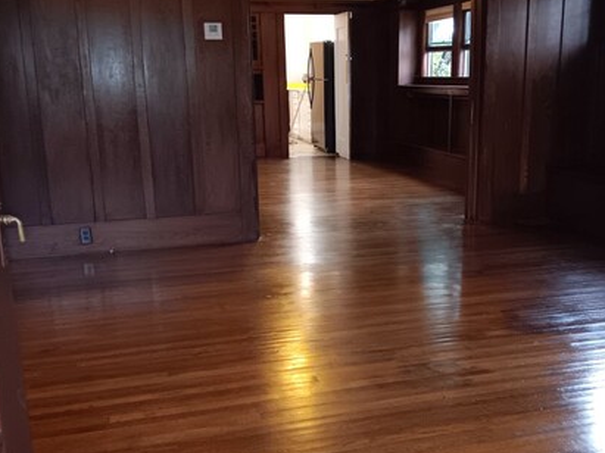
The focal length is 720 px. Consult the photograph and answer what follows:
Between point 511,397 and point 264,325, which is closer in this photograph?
point 511,397

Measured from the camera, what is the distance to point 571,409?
2.96 m

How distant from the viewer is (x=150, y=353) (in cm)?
374

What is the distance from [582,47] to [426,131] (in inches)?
137

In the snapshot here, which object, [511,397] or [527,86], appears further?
[527,86]

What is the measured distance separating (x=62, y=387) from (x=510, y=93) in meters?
4.66

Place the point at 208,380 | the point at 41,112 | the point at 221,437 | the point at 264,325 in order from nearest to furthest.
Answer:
1. the point at 221,437
2. the point at 208,380
3. the point at 264,325
4. the point at 41,112

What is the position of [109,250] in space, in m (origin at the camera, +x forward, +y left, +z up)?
(5.89, 1.53, -0.20)

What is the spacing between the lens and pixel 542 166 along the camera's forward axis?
21.7ft

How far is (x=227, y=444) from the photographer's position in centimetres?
279

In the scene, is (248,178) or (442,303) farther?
(248,178)

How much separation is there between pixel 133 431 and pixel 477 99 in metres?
4.60

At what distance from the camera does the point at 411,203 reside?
7596 millimetres

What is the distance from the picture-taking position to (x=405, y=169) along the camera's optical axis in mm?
9992

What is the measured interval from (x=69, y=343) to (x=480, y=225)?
390 centimetres

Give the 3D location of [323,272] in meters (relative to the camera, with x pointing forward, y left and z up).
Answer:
(5.12, -0.15, -0.33)

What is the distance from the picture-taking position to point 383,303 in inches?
174

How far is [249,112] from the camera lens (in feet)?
19.5

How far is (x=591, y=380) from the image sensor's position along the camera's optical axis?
127 inches

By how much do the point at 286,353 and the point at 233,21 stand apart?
3097 mm

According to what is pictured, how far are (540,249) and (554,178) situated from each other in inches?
44.5

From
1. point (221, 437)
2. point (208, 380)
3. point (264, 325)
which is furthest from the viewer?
point (264, 325)

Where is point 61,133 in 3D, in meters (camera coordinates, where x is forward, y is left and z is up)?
(5.71, 1.84, 0.71)
